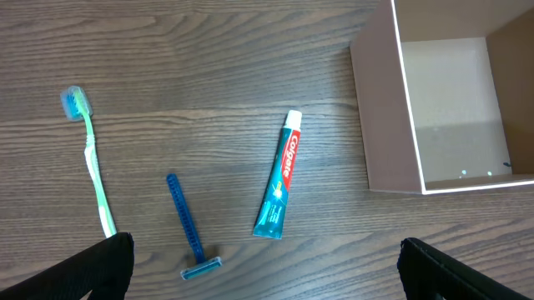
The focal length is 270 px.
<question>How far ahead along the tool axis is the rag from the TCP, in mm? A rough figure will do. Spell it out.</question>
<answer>can't see any rag</answer>
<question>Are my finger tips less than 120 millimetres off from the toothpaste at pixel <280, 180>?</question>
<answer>no</answer>
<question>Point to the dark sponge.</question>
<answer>dark sponge not visible</answer>
